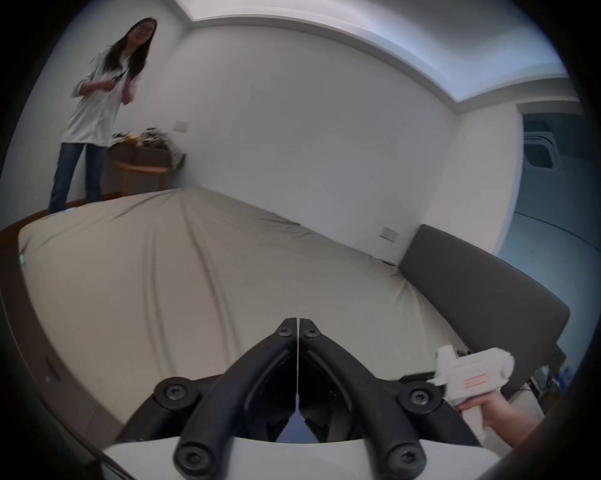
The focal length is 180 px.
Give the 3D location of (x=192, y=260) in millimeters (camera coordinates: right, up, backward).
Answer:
(-338, -60, -489)

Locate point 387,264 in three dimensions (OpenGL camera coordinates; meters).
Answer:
(0.800, -0.219, -1.525)

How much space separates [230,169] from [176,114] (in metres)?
0.91

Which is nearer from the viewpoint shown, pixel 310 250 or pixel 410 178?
pixel 310 250

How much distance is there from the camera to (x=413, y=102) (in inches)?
43.93

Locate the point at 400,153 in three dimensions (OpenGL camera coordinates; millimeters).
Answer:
(878, 774, -1291)

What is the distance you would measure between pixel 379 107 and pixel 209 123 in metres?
1.50

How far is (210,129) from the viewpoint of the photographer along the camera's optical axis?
48.79 inches

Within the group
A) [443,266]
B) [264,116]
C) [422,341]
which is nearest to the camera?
[422,341]

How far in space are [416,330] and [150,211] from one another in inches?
51.44

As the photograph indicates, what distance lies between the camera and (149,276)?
33.9 cm

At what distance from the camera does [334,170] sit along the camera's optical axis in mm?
1361

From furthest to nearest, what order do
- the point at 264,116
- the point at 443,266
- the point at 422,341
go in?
the point at 264,116, the point at 443,266, the point at 422,341

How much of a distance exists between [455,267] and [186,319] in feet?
4.63

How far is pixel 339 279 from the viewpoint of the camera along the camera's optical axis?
2.692 feet

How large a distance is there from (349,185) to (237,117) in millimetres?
1119

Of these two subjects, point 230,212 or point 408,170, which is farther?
point 408,170

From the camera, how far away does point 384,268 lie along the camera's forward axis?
1362 mm

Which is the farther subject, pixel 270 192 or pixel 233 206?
pixel 270 192

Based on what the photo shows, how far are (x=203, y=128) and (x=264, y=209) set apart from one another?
957 mm

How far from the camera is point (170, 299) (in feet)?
1.05

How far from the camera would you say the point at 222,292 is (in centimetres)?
43.3

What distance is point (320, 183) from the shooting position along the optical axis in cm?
139.5
